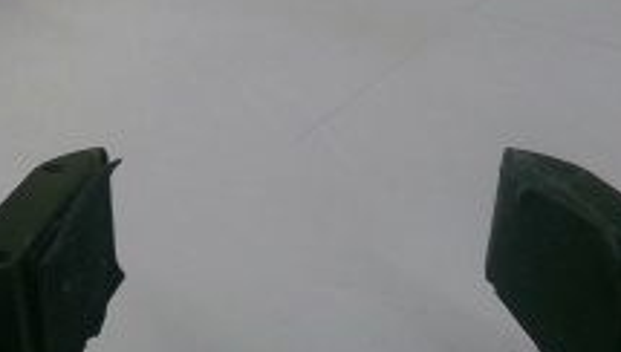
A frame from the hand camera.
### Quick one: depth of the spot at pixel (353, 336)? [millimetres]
162 mm

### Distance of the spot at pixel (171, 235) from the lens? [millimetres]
191 mm

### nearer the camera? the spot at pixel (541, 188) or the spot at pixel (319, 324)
the spot at pixel (541, 188)

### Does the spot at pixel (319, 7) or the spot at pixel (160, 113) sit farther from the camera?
the spot at pixel (319, 7)

